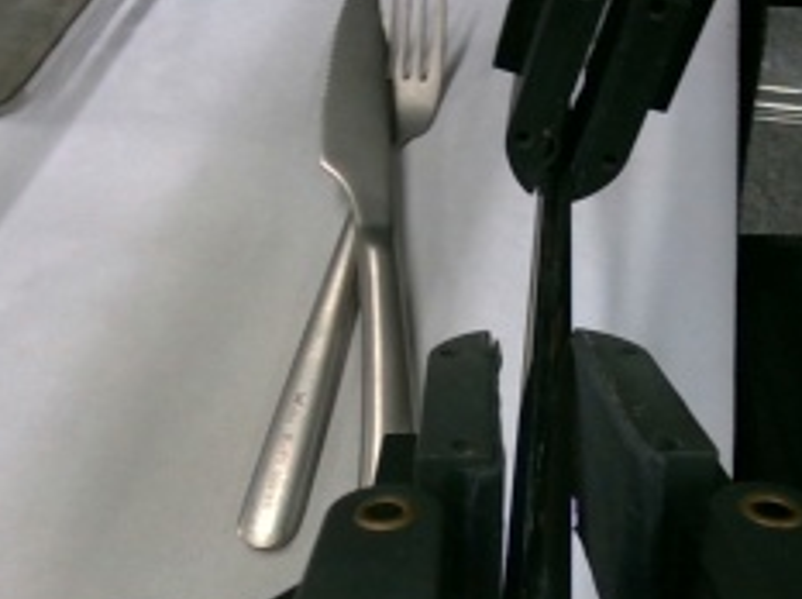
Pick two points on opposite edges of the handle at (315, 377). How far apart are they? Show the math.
Physical span ≈ 8.4 cm
Edge pixels: (259, 549), (358, 251)
Apparent span = √((358 − 259)² + (549 − 251)²) = 314 px
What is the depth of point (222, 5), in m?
0.280
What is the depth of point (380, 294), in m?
0.198
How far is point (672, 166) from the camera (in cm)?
22.7
